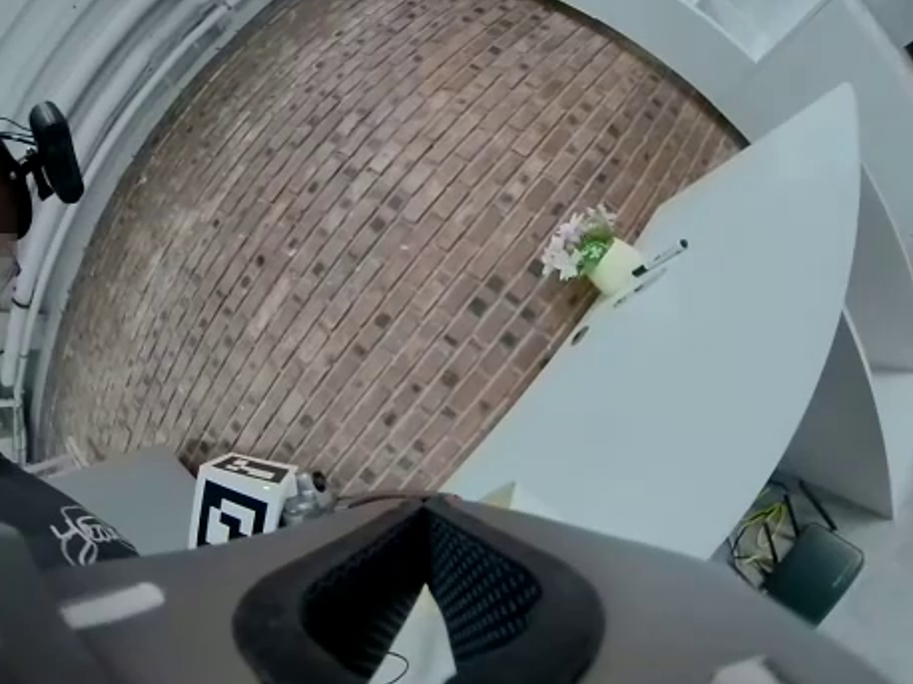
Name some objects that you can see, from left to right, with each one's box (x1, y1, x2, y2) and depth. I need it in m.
- white marker cube: [189, 453, 297, 548]; 0.159 m
- potted flower: [542, 205, 642, 297]; 0.588 m

